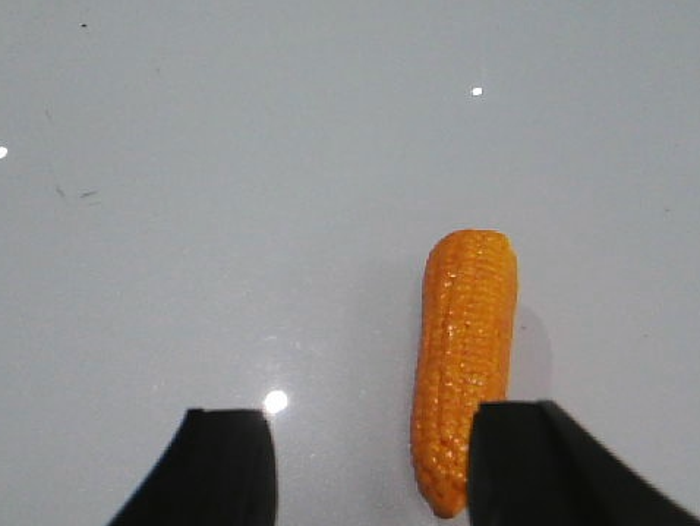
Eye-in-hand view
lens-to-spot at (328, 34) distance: 556 millimeters
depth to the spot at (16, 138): 523 millimeters
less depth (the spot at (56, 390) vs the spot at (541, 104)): The spot at (56, 390)
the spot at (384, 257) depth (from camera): 399 millimeters
